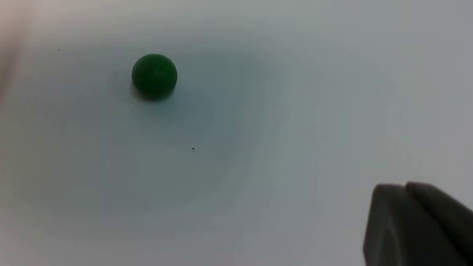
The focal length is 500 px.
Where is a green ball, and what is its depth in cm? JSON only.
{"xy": [153, 74], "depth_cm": 46.9}
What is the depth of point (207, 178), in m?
0.426
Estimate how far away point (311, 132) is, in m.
0.461
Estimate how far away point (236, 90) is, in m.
0.495
